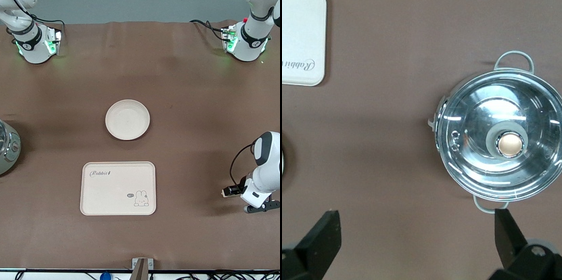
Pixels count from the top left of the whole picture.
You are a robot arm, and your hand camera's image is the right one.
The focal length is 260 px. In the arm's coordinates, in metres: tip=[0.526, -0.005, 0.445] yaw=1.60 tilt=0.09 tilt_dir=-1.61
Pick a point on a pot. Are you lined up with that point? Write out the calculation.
Pot: pixel (506, 135)
Spot straight below the gripper: (443, 131)
Offset right in the picture ≈ 0.103 m
Offset up in the picture ≈ 0.003 m
Picture right, in the arm's axes = (cos(yaw), sin(yaw)) = (cos(1.60), sin(1.60)) = (-0.029, 1.000)
Picture up, in the arm's axes = (-sin(yaw), cos(yaw)) = (-1.000, -0.029)
Move = offset right * picture right + offset up * picture up = 0.103 * (-0.029, 1.000) + 0.003 * (-1.000, -0.029) = (-0.006, 0.103) m
New position = tip + move = (0.526, -0.005) + (-0.006, 0.103) = (0.520, 0.098) m
Length of the move = sqrt((-0.006)^2 + 0.103^2) = 0.103 m
Lined up (within 0.02 m)? 0.103 >= 0.02, so no
